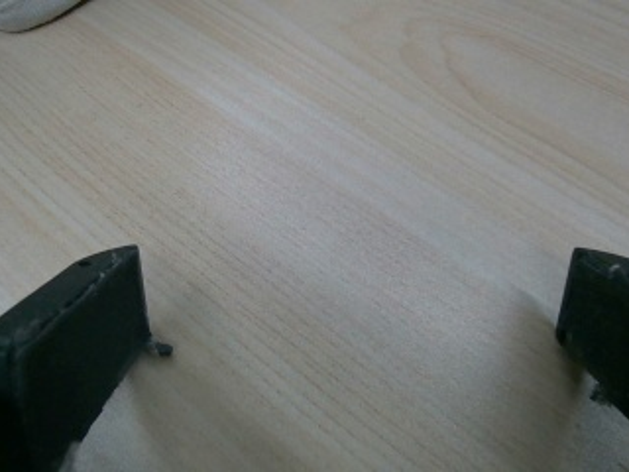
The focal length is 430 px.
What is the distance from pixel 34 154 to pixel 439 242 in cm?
11.5

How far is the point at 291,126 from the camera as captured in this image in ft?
0.411

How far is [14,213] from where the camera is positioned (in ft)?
0.367

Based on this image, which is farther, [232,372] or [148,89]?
[148,89]

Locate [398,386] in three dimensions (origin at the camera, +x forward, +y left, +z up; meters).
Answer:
(0.093, -0.018, -0.033)

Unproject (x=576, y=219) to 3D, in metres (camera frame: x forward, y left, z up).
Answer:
(0.112, -0.069, 0.004)

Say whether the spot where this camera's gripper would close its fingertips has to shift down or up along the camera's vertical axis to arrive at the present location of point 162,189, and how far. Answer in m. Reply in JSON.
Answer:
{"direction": "up", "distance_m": 0.019}

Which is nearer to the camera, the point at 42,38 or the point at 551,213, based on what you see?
the point at 551,213

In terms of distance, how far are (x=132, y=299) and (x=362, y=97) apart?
0.090 m

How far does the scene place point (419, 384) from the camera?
0.307 feet

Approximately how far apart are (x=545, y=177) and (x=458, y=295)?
0.147ft

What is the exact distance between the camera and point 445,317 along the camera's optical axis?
0.329ft

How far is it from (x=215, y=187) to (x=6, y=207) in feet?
0.181

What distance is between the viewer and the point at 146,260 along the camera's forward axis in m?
0.106

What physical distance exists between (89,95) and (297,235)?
8.1 centimetres

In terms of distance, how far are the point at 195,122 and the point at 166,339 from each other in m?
0.064

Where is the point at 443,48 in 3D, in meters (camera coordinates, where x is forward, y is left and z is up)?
(0.140, -0.042, 0.062)

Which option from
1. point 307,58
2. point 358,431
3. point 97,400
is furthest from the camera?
point 307,58

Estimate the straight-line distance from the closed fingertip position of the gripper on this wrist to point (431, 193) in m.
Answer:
0.029

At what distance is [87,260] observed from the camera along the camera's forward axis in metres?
0.074

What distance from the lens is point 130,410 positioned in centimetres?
9.1

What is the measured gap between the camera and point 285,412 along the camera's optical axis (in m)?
0.091

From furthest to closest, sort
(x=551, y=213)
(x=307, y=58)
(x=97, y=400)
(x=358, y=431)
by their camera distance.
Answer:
(x=307, y=58) > (x=551, y=213) > (x=358, y=431) > (x=97, y=400)

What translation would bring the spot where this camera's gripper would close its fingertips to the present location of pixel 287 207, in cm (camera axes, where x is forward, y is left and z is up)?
(0.1, 1.6, 1.4)

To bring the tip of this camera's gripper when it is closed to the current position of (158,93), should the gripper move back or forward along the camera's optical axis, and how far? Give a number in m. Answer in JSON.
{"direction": "forward", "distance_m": 0.019}

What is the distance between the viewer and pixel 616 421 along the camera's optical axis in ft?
0.296

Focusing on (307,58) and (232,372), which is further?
(307,58)
